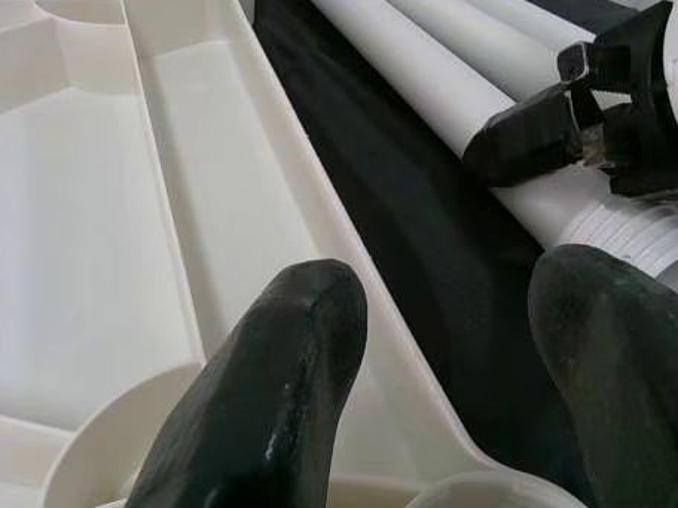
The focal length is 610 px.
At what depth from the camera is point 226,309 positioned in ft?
0.709

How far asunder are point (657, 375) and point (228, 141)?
0.255 metres

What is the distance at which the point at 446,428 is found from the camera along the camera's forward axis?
160 mm

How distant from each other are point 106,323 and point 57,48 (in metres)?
0.155

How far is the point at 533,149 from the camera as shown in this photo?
0.214 meters

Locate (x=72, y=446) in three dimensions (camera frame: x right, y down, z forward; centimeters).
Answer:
(-6.6, 4.8, 15.7)

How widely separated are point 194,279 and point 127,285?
0.025m

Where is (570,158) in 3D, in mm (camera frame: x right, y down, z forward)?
(80, -33, 201)

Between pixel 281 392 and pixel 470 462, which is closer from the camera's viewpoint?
pixel 281 392

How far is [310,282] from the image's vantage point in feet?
0.279

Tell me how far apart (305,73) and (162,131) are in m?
0.111

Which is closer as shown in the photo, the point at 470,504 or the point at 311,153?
the point at 470,504

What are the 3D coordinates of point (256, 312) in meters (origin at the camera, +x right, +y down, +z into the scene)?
(-0.010, 0.007, 0.077)

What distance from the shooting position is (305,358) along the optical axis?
0.068 m

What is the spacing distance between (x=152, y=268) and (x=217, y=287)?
0.090 feet

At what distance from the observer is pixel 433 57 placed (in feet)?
0.974

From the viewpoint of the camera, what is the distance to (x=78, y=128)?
0.976 feet

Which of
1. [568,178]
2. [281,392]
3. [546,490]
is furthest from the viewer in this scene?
[568,178]

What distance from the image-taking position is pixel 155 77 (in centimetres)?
32.6

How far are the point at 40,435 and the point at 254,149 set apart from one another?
15.4 centimetres

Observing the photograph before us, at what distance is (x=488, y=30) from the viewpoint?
1.049ft

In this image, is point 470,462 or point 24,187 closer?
point 470,462

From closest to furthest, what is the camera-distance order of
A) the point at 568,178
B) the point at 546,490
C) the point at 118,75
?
1. the point at 546,490
2. the point at 568,178
3. the point at 118,75
